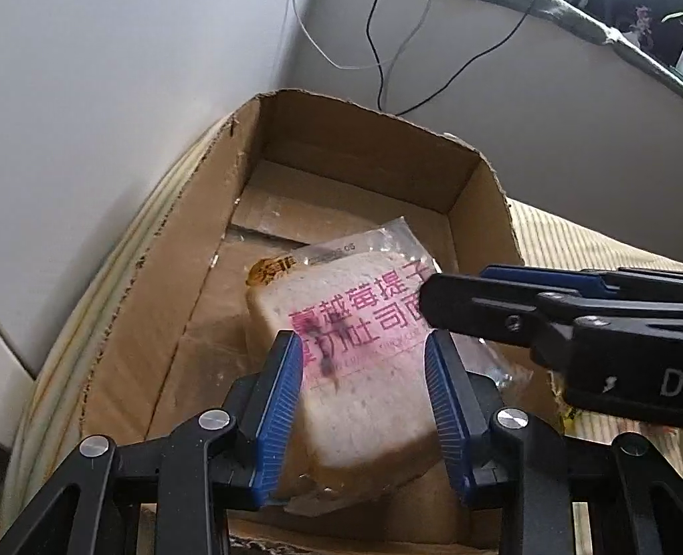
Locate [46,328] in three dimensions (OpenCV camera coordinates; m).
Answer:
(-0.146, 0.029, 0.165)

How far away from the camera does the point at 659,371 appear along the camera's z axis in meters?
0.057

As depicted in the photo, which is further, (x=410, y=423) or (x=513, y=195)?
(x=513, y=195)

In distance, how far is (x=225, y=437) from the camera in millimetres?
79

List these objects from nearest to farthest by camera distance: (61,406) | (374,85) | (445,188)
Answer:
(61,406), (445,188), (374,85)

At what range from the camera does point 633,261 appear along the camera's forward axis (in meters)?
0.368

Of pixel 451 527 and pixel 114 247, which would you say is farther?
pixel 114 247

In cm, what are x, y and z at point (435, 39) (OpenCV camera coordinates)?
(14.3, -36.7, 54.8)

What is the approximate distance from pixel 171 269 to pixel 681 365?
176 mm

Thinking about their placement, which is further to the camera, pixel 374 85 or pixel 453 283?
pixel 374 85

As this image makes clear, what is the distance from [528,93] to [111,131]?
0.638 meters

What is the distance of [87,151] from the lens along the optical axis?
16.4cm

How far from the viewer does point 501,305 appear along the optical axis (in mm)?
109

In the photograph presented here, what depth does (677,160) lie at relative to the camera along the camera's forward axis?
1.989 feet

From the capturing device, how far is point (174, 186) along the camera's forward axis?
270mm

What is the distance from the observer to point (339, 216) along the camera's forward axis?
0.910 ft

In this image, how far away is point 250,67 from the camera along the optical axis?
0.387 m

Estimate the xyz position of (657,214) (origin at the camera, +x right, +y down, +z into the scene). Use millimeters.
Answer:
(699, -122, 708)

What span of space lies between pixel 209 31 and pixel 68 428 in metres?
0.264

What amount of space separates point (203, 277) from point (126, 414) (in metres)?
0.094

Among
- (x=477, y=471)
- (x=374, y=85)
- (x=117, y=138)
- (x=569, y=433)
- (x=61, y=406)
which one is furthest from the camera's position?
(x=374, y=85)

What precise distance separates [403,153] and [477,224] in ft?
0.249

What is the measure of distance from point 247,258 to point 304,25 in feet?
1.609
